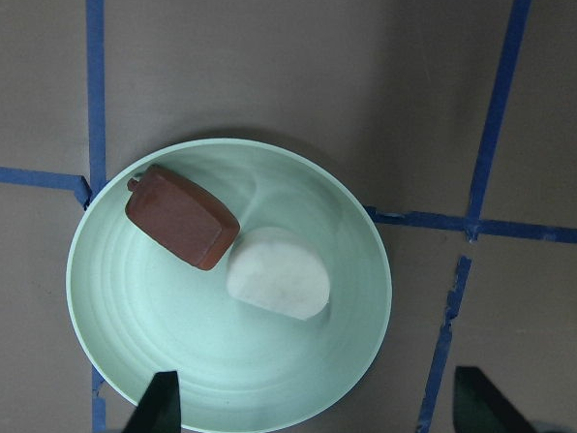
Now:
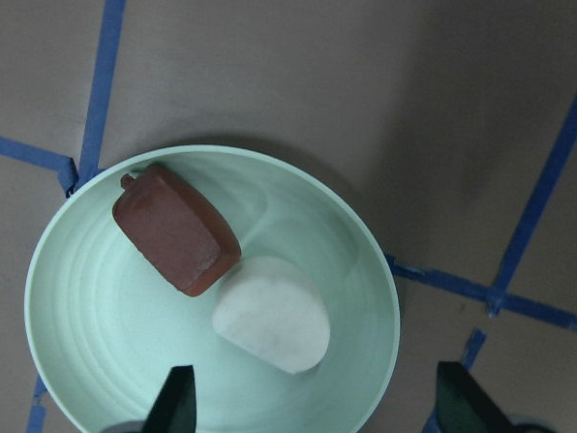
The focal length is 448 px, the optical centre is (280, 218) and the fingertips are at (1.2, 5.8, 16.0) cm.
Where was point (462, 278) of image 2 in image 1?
[438, 214]
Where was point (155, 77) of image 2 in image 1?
[140, 93]
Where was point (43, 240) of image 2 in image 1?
[72, 250]
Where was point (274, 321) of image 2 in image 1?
[278, 278]
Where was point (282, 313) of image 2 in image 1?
[285, 268]
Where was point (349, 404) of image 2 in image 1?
[360, 341]
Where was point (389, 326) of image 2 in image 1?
[380, 267]
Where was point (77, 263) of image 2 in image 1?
[108, 265]
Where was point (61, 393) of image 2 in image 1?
[116, 380]
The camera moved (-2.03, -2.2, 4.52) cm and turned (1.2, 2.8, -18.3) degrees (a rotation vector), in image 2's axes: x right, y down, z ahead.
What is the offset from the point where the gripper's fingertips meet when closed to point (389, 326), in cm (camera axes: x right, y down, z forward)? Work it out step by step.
Match in image 1: (380, 267)
Lens distortion: small
With the camera's turn undone = (380, 267) rotated by (-1.2, -2.8, 18.3) degrees = (336, 301)
Parallax in x = 336 - 389 = -53 px
Pixels from centre = 336 - 280 = 56 px
Depth = (focal length * move right - pixels from centre * move ahead) / parallax = (448 * (-2.03) - 56 * 4.52) / (-53) = (-909.44 - 253.12) / (-53) = -1162.56 / (-53) = 21.9 cm
Right of the camera = (x - centre x) * depth / focal length = (389 - 280) * 21.9 / 448 = 5.3 cm
Down from the camera = (y - centre y) * depth / focal length = (326 - 218) * 21.9 / 448 = 5.3 cm
Offset = (right, down, depth) - fingertips = (5.3, 5.3, 21.9) - (1.2, 5.8, 16.0) = (4.1, -0.5, 5.9) cm
Is that point where the fingertips would close? no
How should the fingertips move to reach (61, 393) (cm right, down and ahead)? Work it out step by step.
Match in image 1: (116, 380)
Lens distortion: small
With the camera's turn undone = (116, 380) rotated by (-1.2, -2.8, 18.3) degrees = (44, 329)
Parallax in y = 329 - 393 = -64 px
Pixels from centre = 329 - 218 = 111 px
Depth = (focal length * move down - pixels from centre * move ahead) / parallax = (448 * (-2.2) - 111 * 4.52) / (-64) = (-985.6 - 501.72) / (-64) = -1487.32 / (-64) = 23.2 cm
Right of the camera = (x - centre x) * depth / focal length = (61 - 280) * 23.2 / 448 = -11.3 cm
Down from the camera = (y - centre y) * depth / focal length = (393 - 218) * 23.2 / 448 = 9.1 cm
Offset = (right, down, depth) - fingertips = (-11.3, 9.1, 23.2) - (1.2, 5.8, 16.0) = (-12.5, 3.3, 7.2) cm
Is that point where the fingertips would close? no
